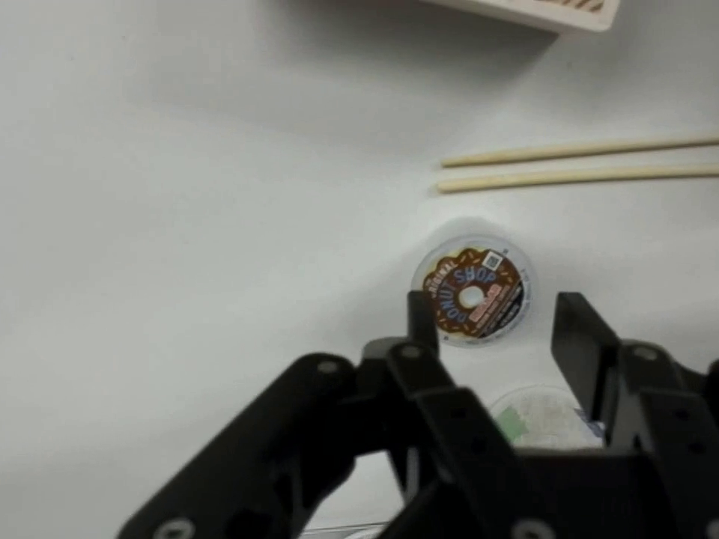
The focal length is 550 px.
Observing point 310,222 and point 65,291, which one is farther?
point 65,291

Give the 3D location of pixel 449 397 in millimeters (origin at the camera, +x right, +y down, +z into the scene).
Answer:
(17, 24, 100)

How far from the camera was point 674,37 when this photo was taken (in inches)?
8.28

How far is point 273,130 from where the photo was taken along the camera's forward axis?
9.58 inches

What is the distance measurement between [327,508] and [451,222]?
0.621 ft

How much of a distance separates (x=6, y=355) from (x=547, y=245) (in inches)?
11.35

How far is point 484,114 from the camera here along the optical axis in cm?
23.0

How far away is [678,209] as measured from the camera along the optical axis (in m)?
0.23

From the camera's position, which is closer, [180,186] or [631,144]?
[631,144]

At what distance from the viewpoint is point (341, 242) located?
0.852 feet

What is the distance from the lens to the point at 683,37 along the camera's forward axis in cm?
21.0

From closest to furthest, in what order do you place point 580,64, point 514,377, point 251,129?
1. point 580,64
2. point 251,129
3. point 514,377

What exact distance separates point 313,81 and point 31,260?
0.17 meters

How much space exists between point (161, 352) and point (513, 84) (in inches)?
8.60

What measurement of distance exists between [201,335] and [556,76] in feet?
0.69

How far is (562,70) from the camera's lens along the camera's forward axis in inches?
8.67

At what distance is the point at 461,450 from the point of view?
8.6 cm

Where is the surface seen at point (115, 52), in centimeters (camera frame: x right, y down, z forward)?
(-10.2, -9.2, 23.9)

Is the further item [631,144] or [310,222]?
[310,222]

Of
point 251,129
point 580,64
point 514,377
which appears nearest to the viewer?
point 580,64

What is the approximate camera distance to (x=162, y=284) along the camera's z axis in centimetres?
28.0

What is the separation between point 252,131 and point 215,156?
2.1 centimetres

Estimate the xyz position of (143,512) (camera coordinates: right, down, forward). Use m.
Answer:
(-0.032, 0.036, 0.083)
